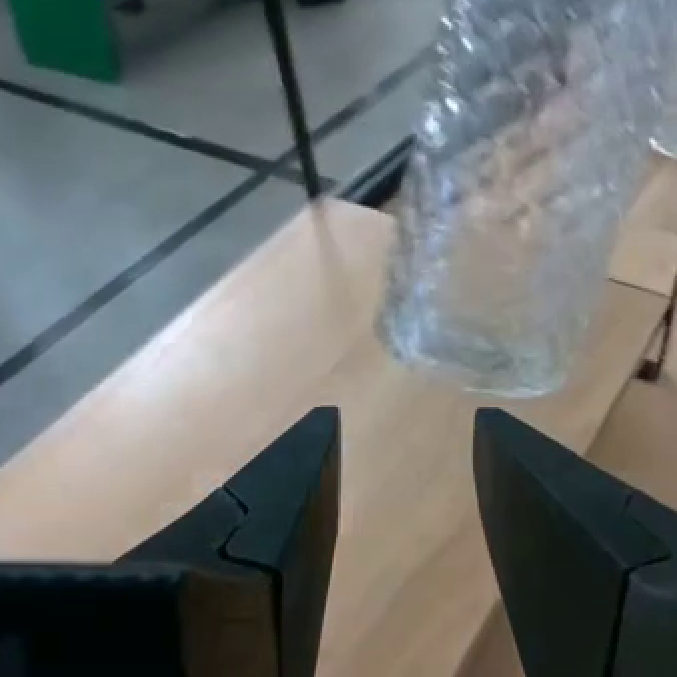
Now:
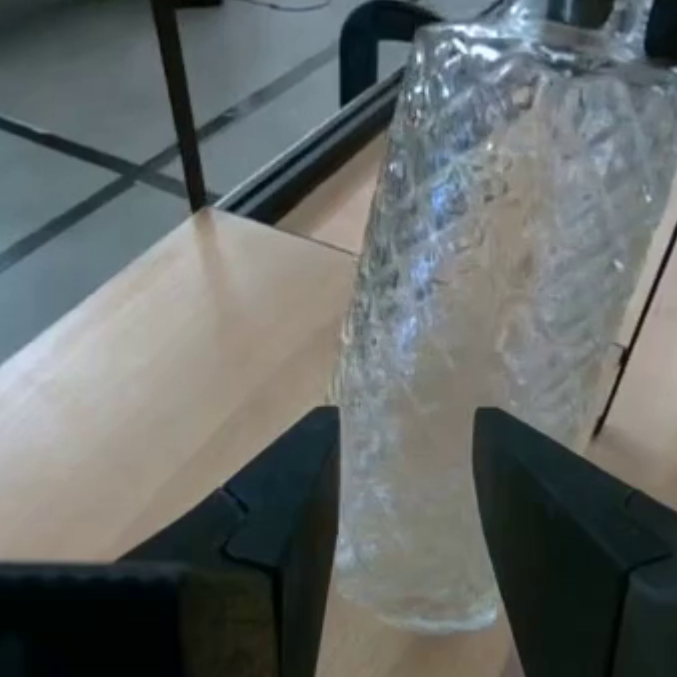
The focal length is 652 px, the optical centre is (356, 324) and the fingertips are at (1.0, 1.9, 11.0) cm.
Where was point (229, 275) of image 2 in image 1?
[339, 255]
